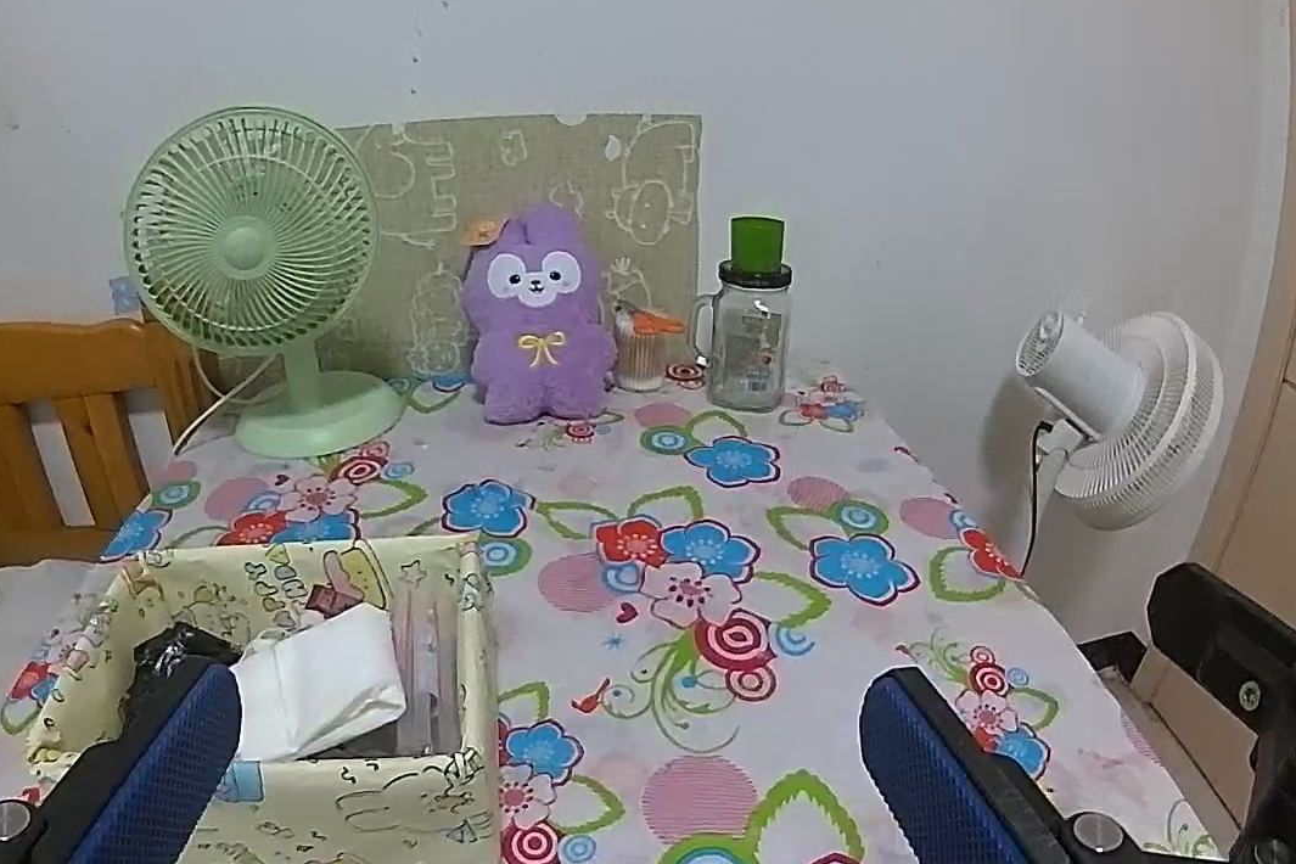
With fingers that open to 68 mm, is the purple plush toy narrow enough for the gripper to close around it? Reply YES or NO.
NO

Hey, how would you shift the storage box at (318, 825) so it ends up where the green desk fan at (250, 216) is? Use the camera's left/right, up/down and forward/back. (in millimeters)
144 mm left, 329 mm up, 283 mm forward

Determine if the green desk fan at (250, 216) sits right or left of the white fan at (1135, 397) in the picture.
left

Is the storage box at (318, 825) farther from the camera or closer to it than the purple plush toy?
closer

